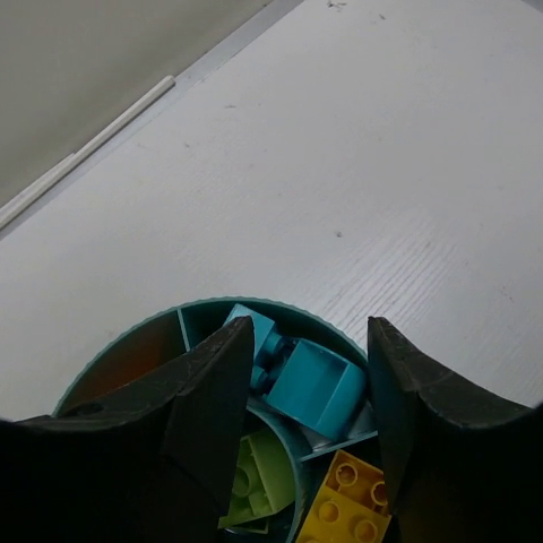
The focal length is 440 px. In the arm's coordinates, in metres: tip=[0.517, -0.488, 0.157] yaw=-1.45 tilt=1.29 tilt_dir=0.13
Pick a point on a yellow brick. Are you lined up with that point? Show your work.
Yellow brick: pixel (350, 502)
Where the gripper would land if lowered vertically: (313, 353)
Gap right in the picture ≈ 0.015 m
Gap up in the picture ≈ -0.058 m
Picture right, in the arm's axes = (cos(yaw), sin(yaw)) = (cos(-1.45), sin(-1.45)) = (0.121, -0.993)
Picture up, in the arm's axes = (-sin(yaw), cos(yaw)) = (0.993, 0.121)
Move = gap right · picture right + gap up · picture up = 0.015 · (0.121, -0.993) + (-0.058) · (0.993, 0.121) = (-0.056, -0.022) m
Goal = tip + move = (0.517, -0.488) + (-0.056, -0.022) = (0.461, -0.510) m
Length of the move = √((-0.056)² + (-0.022)²) = 0.060 m
Lined up (within 0.02 m)? 0.060 ≥ 0.02, so no
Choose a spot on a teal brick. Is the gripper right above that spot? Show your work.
Teal brick: pixel (316, 388)
Where the gripper would land if lowered vertically: (313, 353)
Gap right in the picture ≈ 0.001 m
Gap up in the picture ≈ -0.015 m
Picture right, in the arm's axes = (cos(yaw), sin(yaw)) = (cos(-1.45), sin(-1.45)) = (0.121, -0.993)
Picture up, in the arm's axes = (-sin(yaw), cos(yaw)) = (0.993, 0.121)
Move = gap right · picture right + gap up · picture up = 0.001 · (0.121, -0.993) + (-0.015) · (0.993, 0.121) = (-0.015, -0.003) m
Goal = tip + move = (0.517, -0.488) + (-0.015, -0.003) = (0.502, -0.491) m
Length of the move = √((-0.015)² + (-0.003)²) = 0.015 m
Lined up (within 0.02 m)? 0.015 < 0.02, so yes
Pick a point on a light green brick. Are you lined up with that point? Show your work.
Light green brick: pixel (256, 481)
Where the gripper would land if lowered vertically: (313, 353)
Gap right in the picture ≈ -0.023 m
Gap up in the picture ≈ -0.051 m
Picture right, in the arm's axes = (cos(yaw), sin(yaw)) = (cos(-1.45), sin(-1.45)) = (0.121, -0.993)
Picture up, in the arm's axes = (-sin(yaw), cos(yaw)) = (0.993, 0.121)
Move = gap right · picture right + gap up · picture up = -0.023 · (0.121, -0.993) + (-0.051) · (0.993, 0.121) = (-0.053, 0.017) m
Goal = tip + move = (0.517, -0.488) + (-0.053, 0.017) = (0.464, -0.471) m
Length of the move = √((-0.053)² + 0.017²) = 0.056 m
Lined up (within 0.02 m)? 0.056 ≥ 0.02, so no
